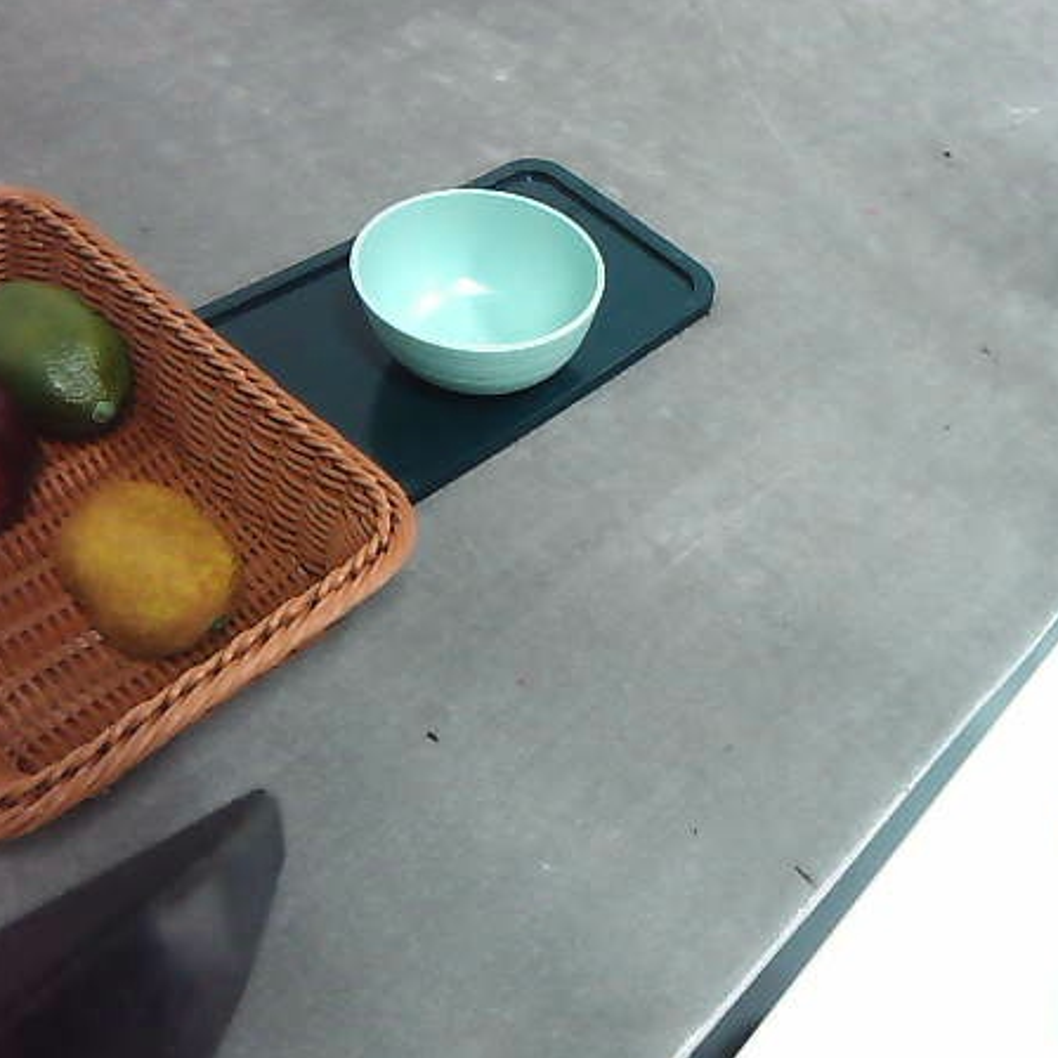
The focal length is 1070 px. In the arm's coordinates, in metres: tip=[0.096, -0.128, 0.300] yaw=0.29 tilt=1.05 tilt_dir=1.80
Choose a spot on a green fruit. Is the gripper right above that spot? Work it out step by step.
Green fruit: pixel (48, 350)
Going straight down, the gripper lands: below the image
Offset right in the image ≈ -0.244 m
Offset up in the image ≈ 0.296 m
Image right, in the arm's axes = (cos(yaw), sin(yaw)) = (cos(0.29), sin(0.29)) = (0.958, 0.286)
Image up, in the arm's axes = (-sin(yaw), cos(yaw)) = (-0.286, 0.958)
Move = offset right × image right + offset up × image up = -0.244 × (0.958, 0.286) + 0.296 × (-0.286, 0.958) = (-0.318, 0.214) m
New position = tip + move = (0.096, -0.128) + (-0.318, 0.214) = (-0.222, 0.086) m
Distance to move = √((-0.318)² + 0.214²) = 0.383 m
Lined up (within 0.02 m)? 0.383 ≥ 0.02, so no
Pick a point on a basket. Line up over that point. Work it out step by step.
Basket: pixel (360, 511)
Going straight down, the gripper lands: below the image
Offset right in the image ≈ -0.108 m
Offset up in the image ≈ 0.230 m
Image right, in the arm's axes = (cos(yaw), sin(yaw)) = (cos(0.29), sin(0.29)) = (0.958, 0.286)
Image up, in the arm's axes = (-sin(yaw), cos(yaw)) = (-0.286, 0.958)
Move = offset right × image right + offset up × image up = -0.108 × (0.958, 0.286) + 0.230 × (-0.286, 0.958) = (-0.169, 0.189) m
New position = tip + move = (0.096, -0.128) + (-0.169, 0.189) = (-0.073, 0.061) m
Distance to move = √((-0.169)² + 0.189²) = 0.254 m
Lined up before the move (within 0.02 m)? 0.254 ≥ 0.02, so no
